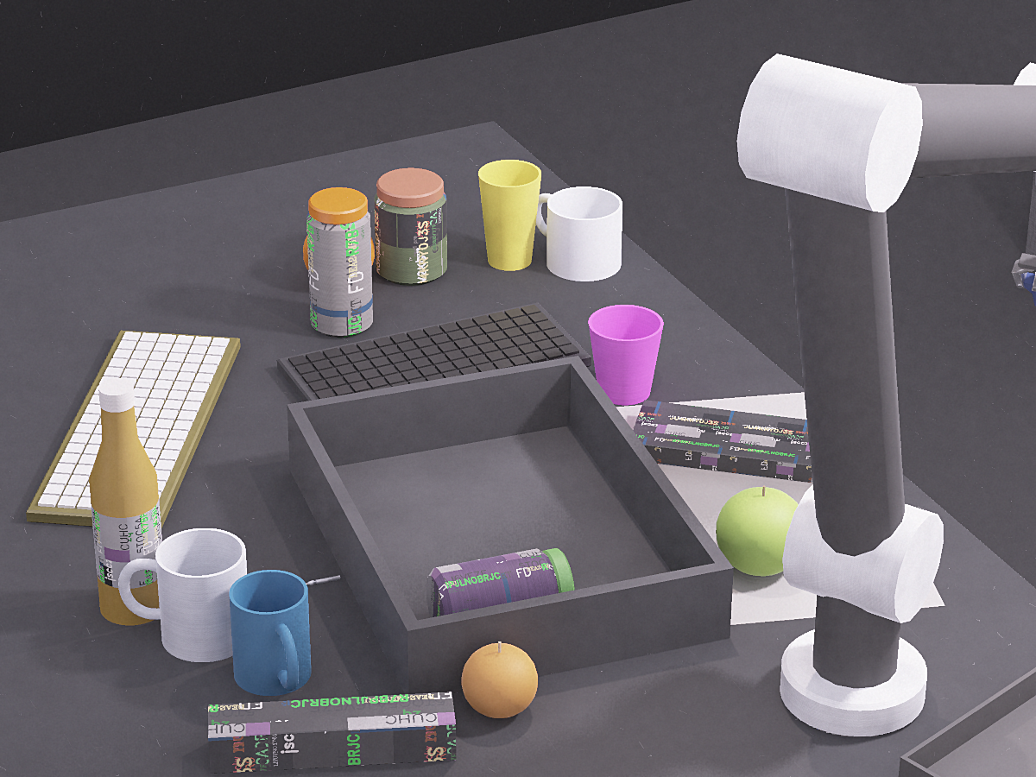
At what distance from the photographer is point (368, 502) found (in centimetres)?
268.2

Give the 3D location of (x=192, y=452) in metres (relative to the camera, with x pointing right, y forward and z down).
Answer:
(-0.321, 2.751, 0.063)

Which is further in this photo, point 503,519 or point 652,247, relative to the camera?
point 652,247

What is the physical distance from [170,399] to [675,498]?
0.57m

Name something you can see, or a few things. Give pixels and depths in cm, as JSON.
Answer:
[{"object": "cup", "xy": [625, 350], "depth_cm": 280.5}, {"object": "jar", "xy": [339, 262], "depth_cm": 291.6}]

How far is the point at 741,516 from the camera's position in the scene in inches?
100.07

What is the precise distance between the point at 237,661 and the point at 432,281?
765mm

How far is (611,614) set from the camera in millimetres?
2437

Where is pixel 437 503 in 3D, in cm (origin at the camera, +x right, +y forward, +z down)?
(-7.8, 267.9, 11.1)

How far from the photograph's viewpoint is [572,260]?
3.07 m

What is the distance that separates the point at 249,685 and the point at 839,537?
1.739 feet

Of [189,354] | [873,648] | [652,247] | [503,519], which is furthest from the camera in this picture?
[652,247]

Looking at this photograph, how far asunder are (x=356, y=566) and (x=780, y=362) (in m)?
1.79

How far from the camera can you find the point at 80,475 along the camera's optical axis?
270.0cm

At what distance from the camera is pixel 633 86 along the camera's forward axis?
5096mm

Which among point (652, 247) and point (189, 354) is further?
point (652, 247)

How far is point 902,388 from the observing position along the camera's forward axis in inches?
163.50

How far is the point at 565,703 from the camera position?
241.0cm
